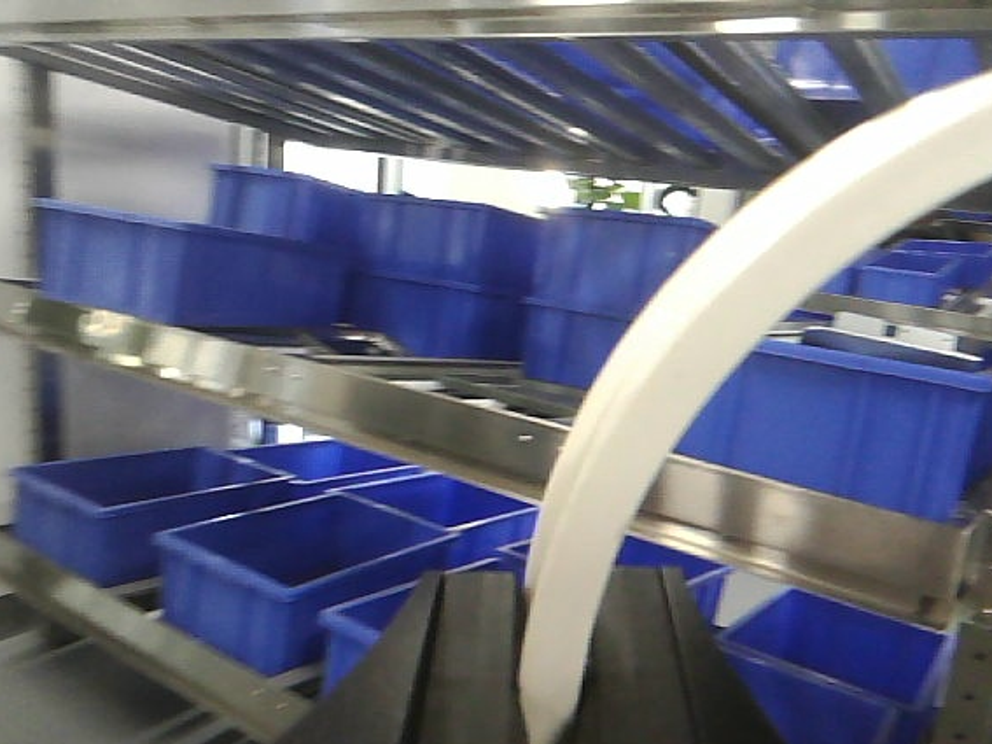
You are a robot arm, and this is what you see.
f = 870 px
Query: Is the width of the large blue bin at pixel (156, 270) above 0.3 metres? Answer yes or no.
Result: No.
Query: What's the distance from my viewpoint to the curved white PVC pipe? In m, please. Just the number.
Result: 0.084
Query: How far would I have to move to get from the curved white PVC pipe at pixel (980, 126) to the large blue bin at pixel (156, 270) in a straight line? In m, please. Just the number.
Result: 1.511
